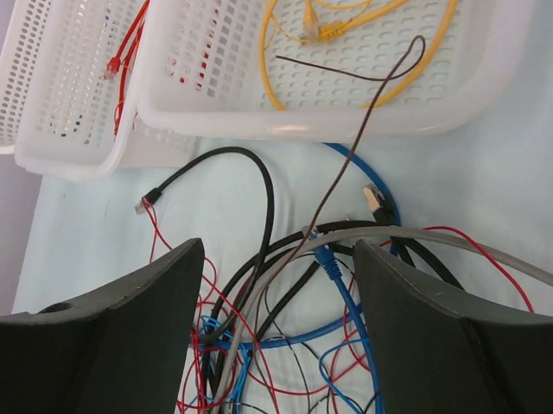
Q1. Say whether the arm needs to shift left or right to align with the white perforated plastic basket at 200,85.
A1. Left, I think.

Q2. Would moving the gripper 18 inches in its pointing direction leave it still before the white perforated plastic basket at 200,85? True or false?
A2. false

